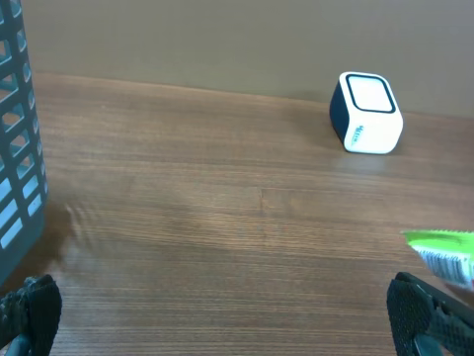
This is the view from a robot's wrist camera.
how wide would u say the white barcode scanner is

0.107m

